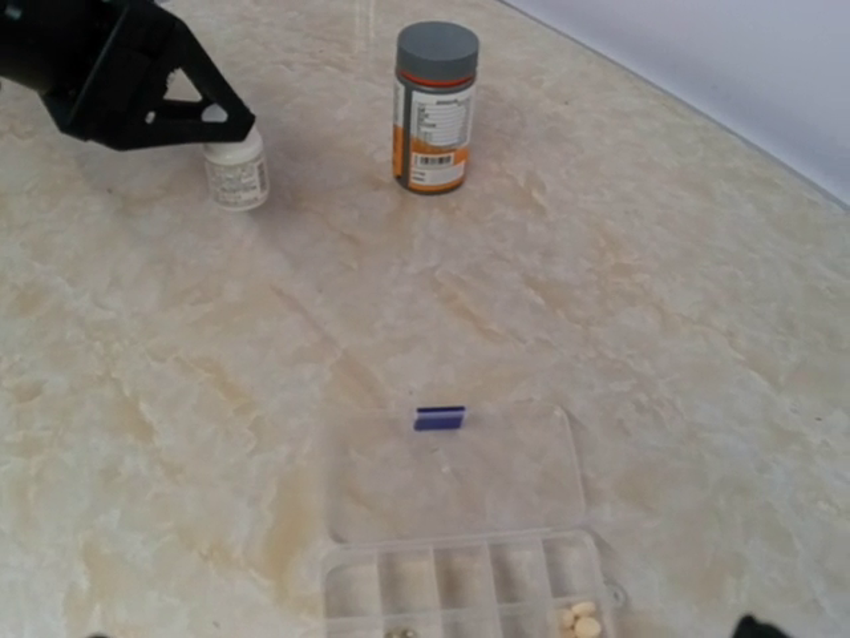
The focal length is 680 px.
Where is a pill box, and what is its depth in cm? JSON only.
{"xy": [453, 524], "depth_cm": 32.3}
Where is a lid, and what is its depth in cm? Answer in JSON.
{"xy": [405, 481], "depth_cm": 33.6}
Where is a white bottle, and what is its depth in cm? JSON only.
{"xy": [237, 176], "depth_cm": 36.9}
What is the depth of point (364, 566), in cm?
30.7
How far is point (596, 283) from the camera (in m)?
0.429
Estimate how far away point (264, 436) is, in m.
0.346
